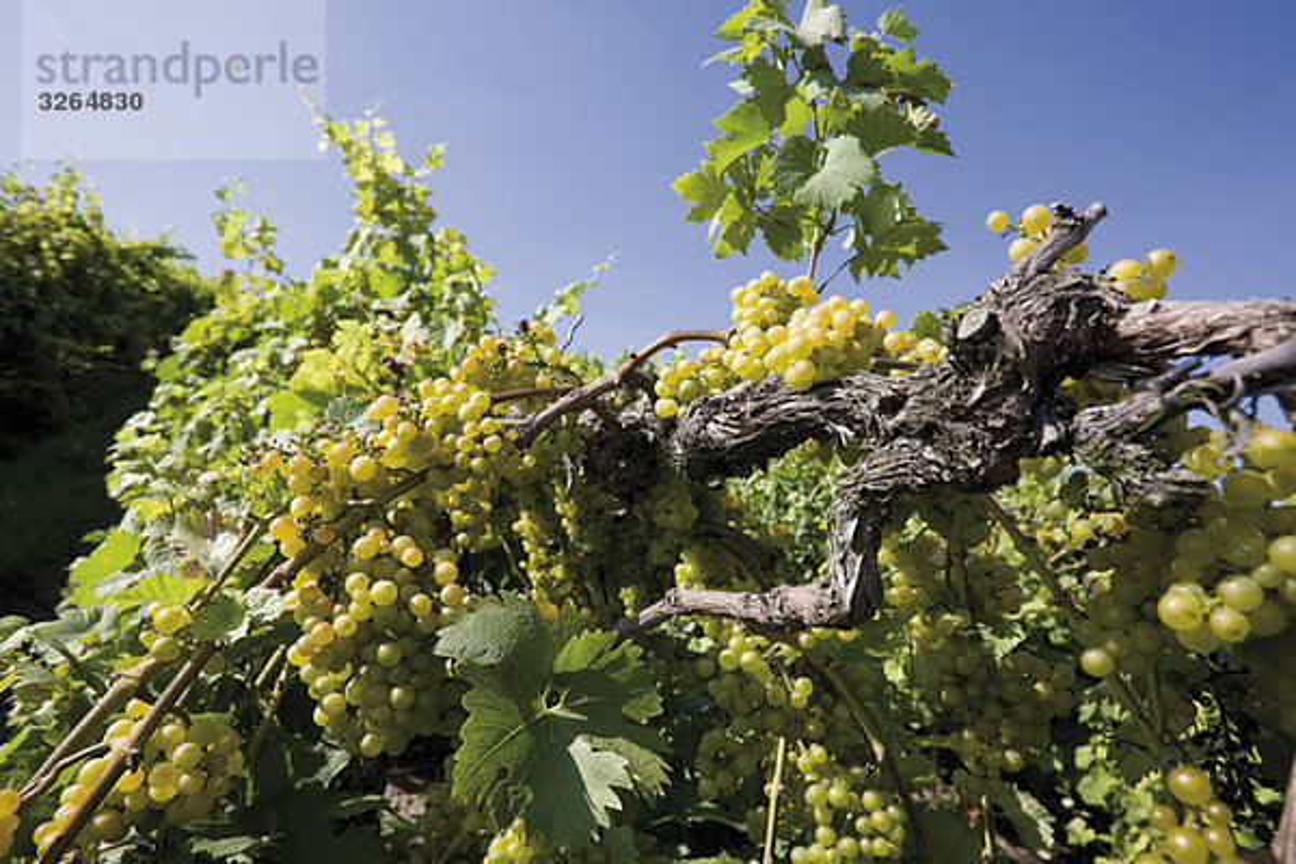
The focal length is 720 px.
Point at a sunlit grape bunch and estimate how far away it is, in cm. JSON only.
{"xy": [778, 342], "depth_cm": 43.1}
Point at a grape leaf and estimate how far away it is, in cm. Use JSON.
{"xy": [551, 720], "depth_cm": 41.8}
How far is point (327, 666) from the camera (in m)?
0.41
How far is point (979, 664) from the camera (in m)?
0.45
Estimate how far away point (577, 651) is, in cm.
41.2
